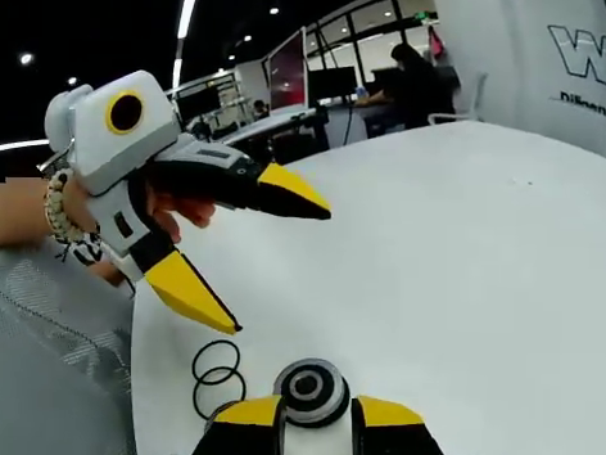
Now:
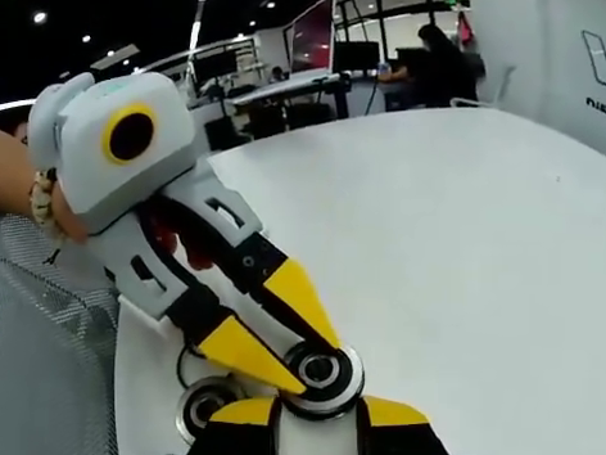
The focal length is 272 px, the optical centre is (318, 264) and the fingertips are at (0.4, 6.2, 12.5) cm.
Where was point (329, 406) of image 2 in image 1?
[317, 414]
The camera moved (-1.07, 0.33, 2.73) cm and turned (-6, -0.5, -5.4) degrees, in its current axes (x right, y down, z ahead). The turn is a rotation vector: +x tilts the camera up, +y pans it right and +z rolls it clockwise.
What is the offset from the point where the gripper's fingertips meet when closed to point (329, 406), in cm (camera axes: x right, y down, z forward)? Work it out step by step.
Match in image 1: (317, 414)
Lens distortion: too large to triangulate
Depth by eye ≈ 10.9 cm
Right of the camera ≈ 0.5 cm
Down from the camera ≈ 6.3 cm
From the fingertips = (right, down, depth) − fingertips = (0.5, 6.3, 10.9) − (0.4, 6.2, 12.5) = (0.1, 0.1, -1.6) cm
Would closing now pinch that exact spot? yes
